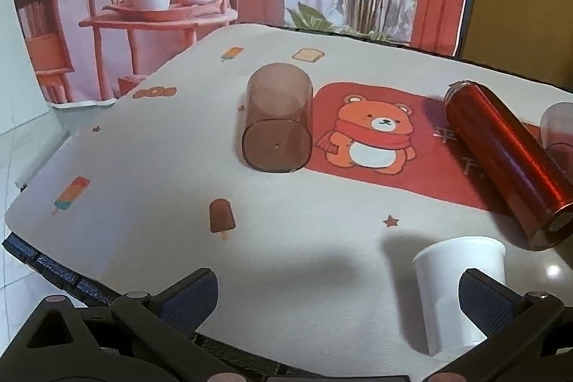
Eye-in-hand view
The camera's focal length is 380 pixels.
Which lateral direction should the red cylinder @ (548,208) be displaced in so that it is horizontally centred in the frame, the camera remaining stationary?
left
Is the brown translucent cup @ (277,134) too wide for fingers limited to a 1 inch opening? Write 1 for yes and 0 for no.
1
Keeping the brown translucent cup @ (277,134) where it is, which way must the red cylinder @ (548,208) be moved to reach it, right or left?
left
